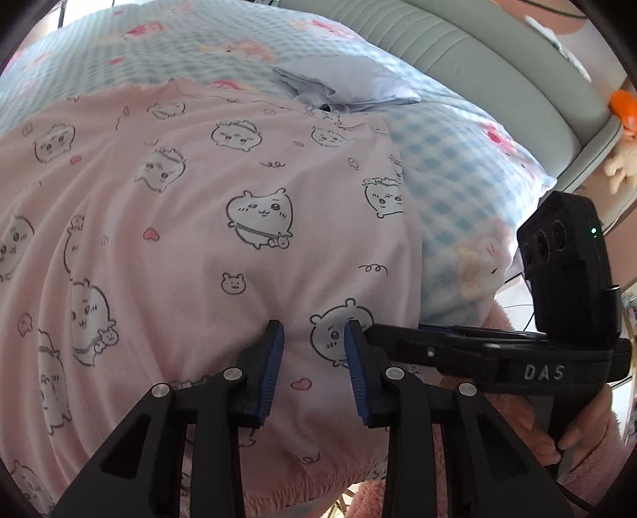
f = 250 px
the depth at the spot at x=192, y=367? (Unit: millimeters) 90 mm.
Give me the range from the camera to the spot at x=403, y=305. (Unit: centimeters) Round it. 15 cm.
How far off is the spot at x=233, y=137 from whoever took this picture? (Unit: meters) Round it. 0.17 m.
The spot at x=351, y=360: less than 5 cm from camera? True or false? False.
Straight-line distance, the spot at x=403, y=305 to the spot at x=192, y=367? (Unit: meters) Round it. 0.13 m.
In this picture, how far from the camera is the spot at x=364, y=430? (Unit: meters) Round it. 0.11 m.
